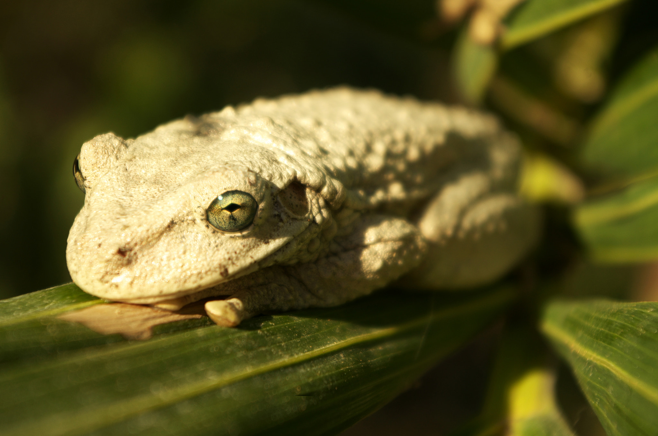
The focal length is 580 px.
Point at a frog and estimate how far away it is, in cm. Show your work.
Pixel: (300, 205)
Edge pixels: (73, 224), (517, 188)
Size in pixels = √((517 − 73)² + (224 − 188)²) = 445 px
Real size ≈ 6.3 cm
Distance from the camera = focal length × real size ÷ size in pixels = 580 × 6.3 ÷ 445 = 8.2 cm
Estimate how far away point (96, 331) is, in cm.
6.5
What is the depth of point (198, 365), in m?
0.06
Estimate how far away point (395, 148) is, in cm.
9.4
